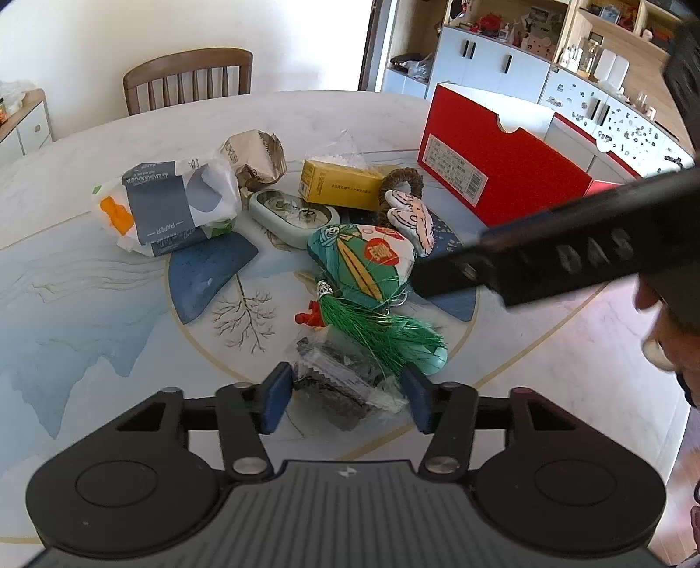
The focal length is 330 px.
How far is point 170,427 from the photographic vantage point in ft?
0.231

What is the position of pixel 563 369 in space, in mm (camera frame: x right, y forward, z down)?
(164, 203, 59)

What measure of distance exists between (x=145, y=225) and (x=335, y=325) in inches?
5.80

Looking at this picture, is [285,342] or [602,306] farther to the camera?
[602,306]

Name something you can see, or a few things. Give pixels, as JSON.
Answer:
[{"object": "clear packet", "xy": [346, 380]}]

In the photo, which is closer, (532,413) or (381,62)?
(532,413)

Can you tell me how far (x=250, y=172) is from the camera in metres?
0.257

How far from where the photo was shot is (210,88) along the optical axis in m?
0.916

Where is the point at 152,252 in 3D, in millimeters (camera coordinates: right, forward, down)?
(-145, 214, -30)

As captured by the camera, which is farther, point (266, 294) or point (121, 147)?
point (121, 147)

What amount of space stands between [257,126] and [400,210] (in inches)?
10.97

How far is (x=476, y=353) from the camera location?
205mm

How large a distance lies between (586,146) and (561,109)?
64.75 inches

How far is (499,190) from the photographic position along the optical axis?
0.970ft

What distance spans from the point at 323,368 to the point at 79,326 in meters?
0.177

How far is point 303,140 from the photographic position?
0.378m

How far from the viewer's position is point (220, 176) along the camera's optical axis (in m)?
0.199

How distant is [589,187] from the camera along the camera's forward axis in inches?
8.07
